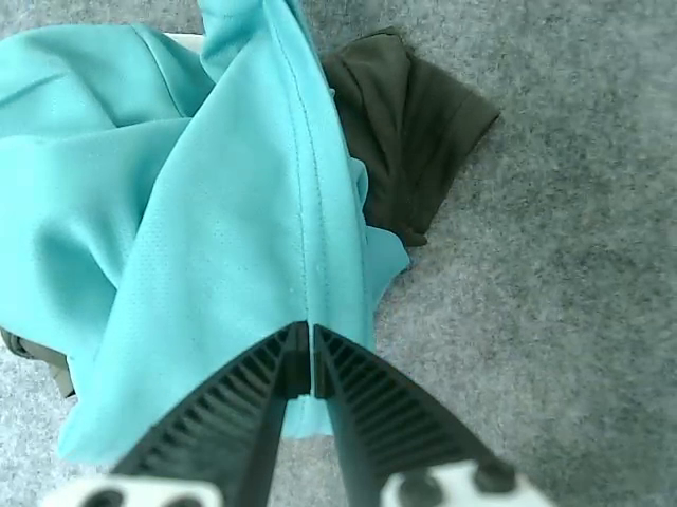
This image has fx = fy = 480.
Q: I'd like the distance from the camera to the dark olive shirt seen at column 413, row 127. (in cm) Number only.
A: 25.1
Q: distance from camera to the turquoise shirt seen at column 211, row 222? (in cm) Number only.
A: 13.9
Q: So how far away from us is the grey carpet-like table cover seen at column 570, row 264 in this picture? (in cm) Number only.
A: 25.0
Q: Not the pixel distance, the real one: how far is the dark olive shirt seen at column 413, row 127 from the turquoise shirt seen at column 211, row 222? (in cm) Number only.
A: 14.7
Q: Which is at less depth: the point at column 157, row 447 or the point at column 630, row 24?
A: point at column 157, row 447
